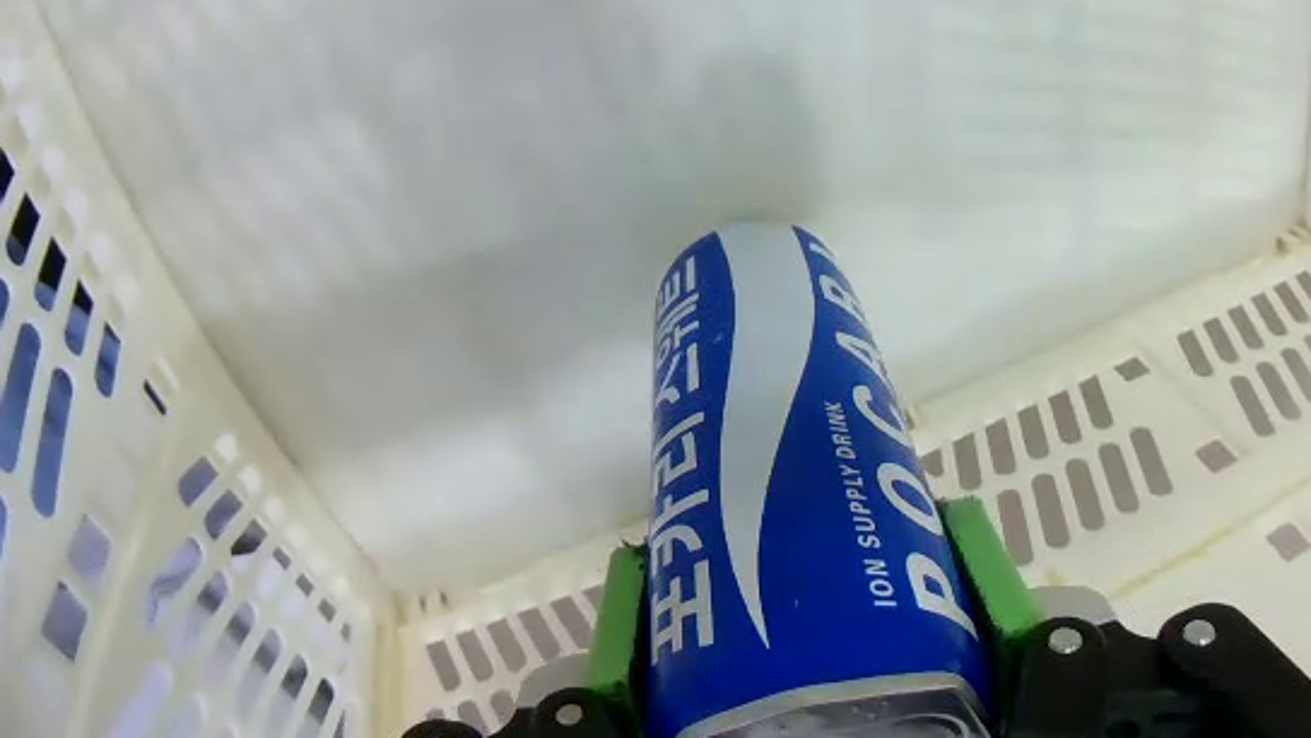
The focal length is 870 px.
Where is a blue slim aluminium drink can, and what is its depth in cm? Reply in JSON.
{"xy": [815, 649], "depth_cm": 10.0}
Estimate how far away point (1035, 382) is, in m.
0.271
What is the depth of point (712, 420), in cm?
14.3
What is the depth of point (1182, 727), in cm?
9.0
